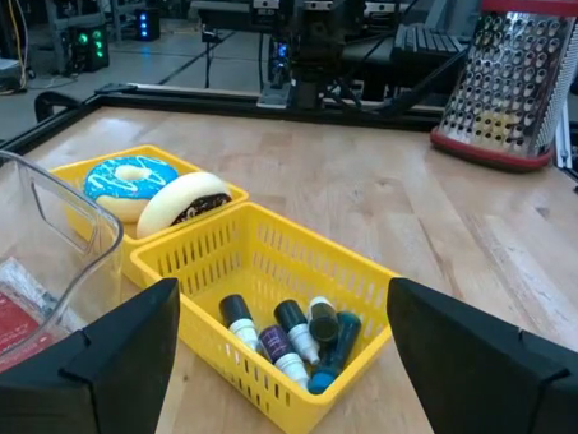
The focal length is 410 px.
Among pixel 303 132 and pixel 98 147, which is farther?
pixel 303 132

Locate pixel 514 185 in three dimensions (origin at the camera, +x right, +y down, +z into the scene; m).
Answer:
(0.276, -0.038, 0.541)

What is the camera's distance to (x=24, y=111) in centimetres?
325.3

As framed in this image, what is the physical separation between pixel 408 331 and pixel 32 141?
58.4 cm

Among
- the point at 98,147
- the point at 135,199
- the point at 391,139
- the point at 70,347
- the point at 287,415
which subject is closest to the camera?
the point at 70,347

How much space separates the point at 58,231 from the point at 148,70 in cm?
477.7

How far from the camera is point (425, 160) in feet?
1.943

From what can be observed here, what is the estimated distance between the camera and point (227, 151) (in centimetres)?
56.7

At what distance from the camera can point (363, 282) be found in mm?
276

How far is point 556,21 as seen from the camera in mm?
512

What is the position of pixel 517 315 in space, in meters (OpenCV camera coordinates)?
(0.170, 0.075, 0.329)

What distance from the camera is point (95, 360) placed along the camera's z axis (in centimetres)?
6.1

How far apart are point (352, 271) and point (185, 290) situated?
0.120 m

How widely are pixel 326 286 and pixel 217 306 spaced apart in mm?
80

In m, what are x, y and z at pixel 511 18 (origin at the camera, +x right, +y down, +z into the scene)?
(0.269, -0.243, 0.535)

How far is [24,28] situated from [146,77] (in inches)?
51.84

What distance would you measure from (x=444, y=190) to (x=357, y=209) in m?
0.128

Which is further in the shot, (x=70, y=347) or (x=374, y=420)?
(x=374, y=420)

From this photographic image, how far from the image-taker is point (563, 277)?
1.243ft

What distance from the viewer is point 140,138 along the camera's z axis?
0.587 metres

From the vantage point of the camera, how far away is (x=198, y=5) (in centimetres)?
113.7

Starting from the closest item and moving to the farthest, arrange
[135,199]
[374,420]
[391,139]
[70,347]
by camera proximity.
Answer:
1. [70,347]
2. [374,420]
3. [135,199]
4. [391,139]
